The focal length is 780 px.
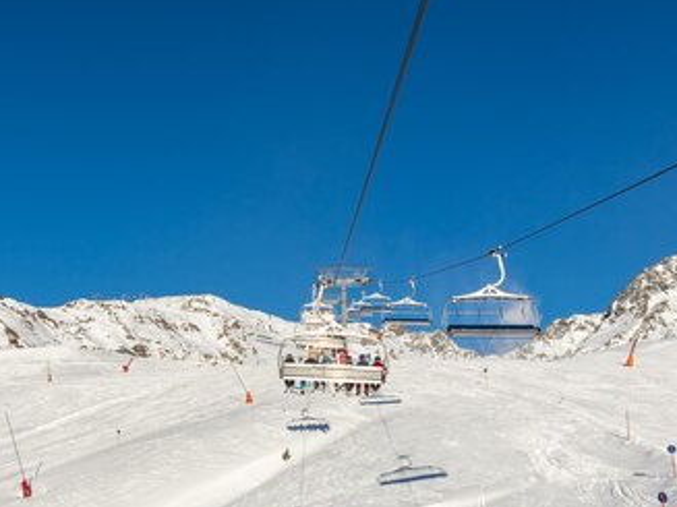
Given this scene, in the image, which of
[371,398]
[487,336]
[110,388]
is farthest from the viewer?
[110,388]

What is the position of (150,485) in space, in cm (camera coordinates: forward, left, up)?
(2229, 561, -696)

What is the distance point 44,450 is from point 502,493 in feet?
61.6

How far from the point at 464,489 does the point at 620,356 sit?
32.5 metres

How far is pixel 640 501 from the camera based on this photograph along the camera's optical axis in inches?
671

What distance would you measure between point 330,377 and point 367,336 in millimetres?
1985

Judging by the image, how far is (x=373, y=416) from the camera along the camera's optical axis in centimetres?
2913

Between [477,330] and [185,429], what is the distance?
11.8 meters

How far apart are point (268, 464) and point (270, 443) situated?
228 centimetres

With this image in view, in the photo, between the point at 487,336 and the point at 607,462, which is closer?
the point at 607,462

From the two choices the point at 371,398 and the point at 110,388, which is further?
the point at 110,388

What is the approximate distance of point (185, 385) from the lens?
39071 millimetres

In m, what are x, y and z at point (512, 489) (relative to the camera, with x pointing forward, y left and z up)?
(18.52, -3.94, -5.50)

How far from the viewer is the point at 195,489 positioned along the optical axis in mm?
21763

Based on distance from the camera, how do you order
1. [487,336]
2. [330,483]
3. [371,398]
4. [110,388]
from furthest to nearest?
[110,388] > [371,398] > [487,336] > [330,483]

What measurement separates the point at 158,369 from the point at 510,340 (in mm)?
31225

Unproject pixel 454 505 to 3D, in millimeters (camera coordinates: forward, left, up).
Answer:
(17078, -2444, -5483)

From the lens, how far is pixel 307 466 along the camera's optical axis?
22.8m

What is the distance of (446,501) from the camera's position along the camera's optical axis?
688 inches

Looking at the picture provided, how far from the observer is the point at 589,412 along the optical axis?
27.9 m

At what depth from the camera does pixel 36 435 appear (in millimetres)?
31634

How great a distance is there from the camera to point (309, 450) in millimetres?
24787
